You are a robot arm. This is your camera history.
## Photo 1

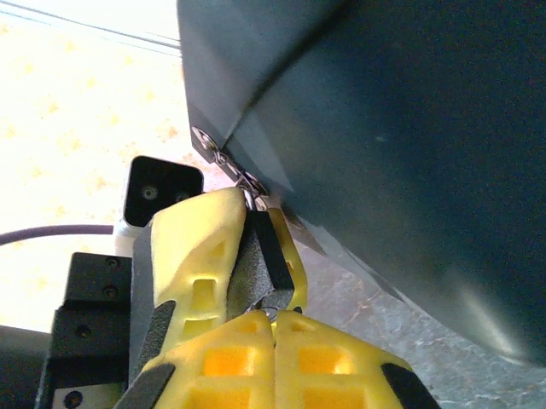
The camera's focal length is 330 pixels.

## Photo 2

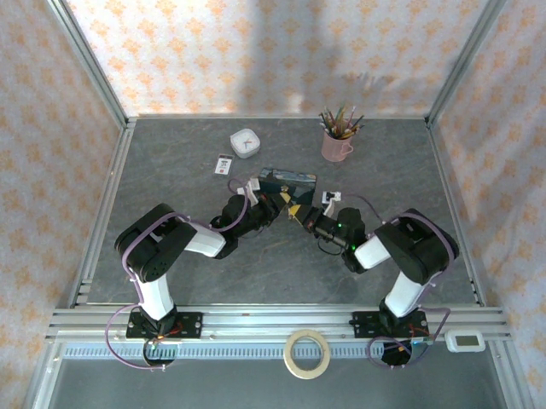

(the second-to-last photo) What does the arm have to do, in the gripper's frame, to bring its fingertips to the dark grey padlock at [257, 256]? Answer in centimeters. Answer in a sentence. For the tool tip to get to the dark grey padlock at [257, 256], move it 0.6 cm left, 1.8 cm up and 0.8 cm forward.
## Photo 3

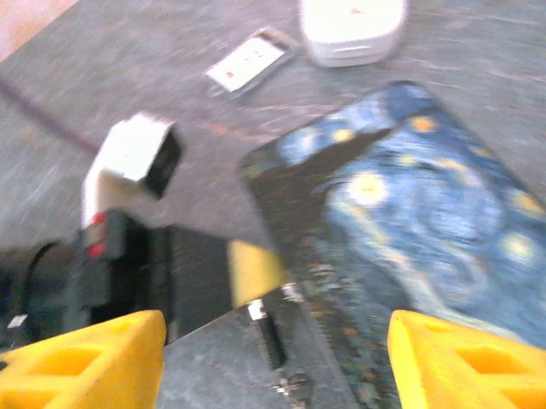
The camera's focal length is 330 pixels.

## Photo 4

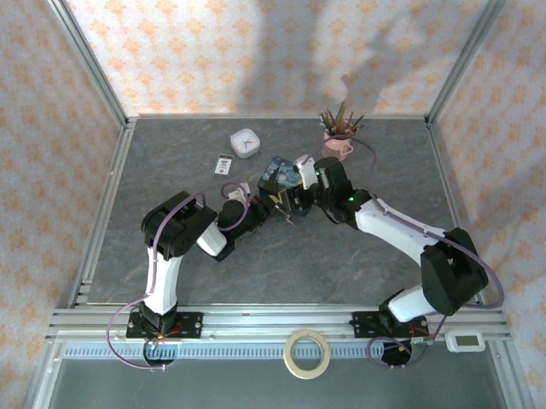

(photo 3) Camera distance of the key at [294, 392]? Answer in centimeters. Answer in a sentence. The key at [294, 392] lies at roughly 21.3 cm from the camera.
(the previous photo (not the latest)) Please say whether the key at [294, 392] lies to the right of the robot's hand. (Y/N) Y
